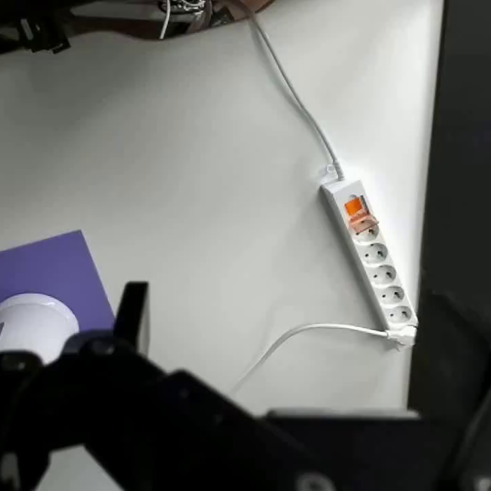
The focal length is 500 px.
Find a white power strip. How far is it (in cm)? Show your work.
Position in the image: (357, 224)
Opposite edges: (356, 261), (387, 247)
Apparent size = √((387 − 356)² + (261 − 247)²) = 34 px
Physical size ≈ 5.2 cm
Distance from the camera = focal length × physical size ÷ apparent size = 500 × 5.2 ÷ 34 = 76.5 cm
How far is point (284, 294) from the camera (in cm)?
81.8
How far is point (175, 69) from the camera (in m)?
0.648
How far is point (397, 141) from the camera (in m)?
0.729
